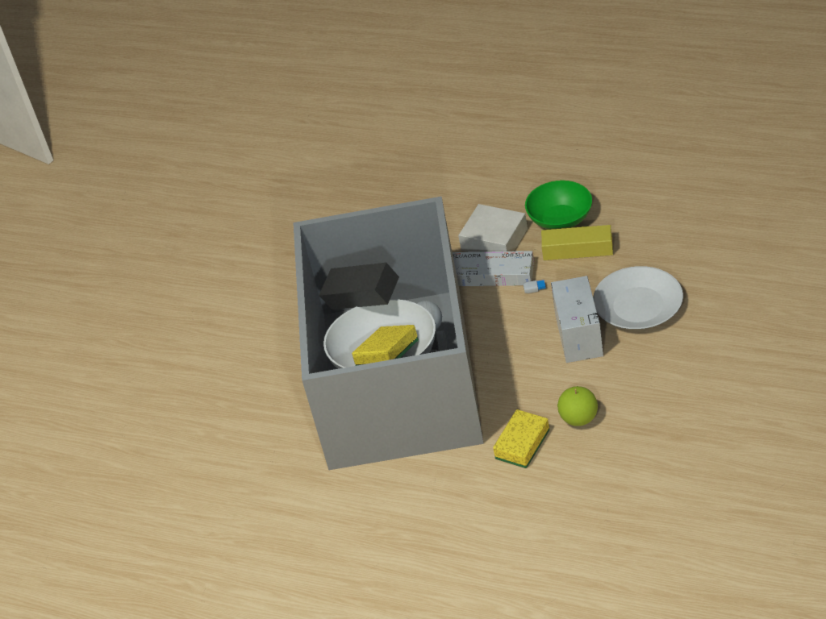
**Question:** Give your best guess for how wide the box located at (493, 230) is. I need it in m.
**Answer:** 0.11 m

**Question:** Estimate the block located at (359, 286)'s real width, not how big it looks in the image. I need it in m.
**Answer:** 0.07 m

**Question:** I'm curious how long the block located at (359, 286) is. I need it in m.
**Answer:** 0.13 m

**Question:** Not the pixel distance, the real one: how far is the plug located at (534, 286) from the box located at (493, 230)? I need it in m.
**Answer:** 0.15 m

